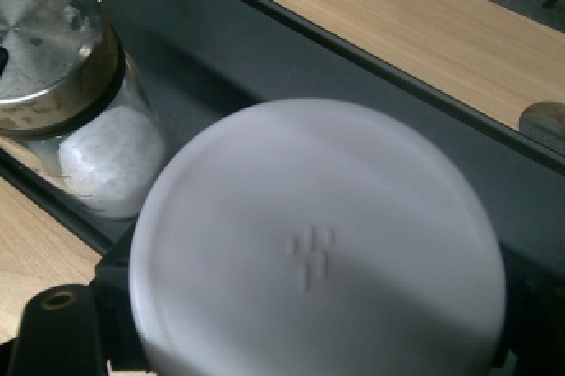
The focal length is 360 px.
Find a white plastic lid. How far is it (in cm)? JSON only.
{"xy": [317, 283], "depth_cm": 6.9}
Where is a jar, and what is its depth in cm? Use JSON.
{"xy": [27, 61], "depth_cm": 10.6}
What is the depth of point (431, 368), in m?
0.062
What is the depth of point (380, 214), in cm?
7.4
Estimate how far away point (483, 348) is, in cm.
6.4
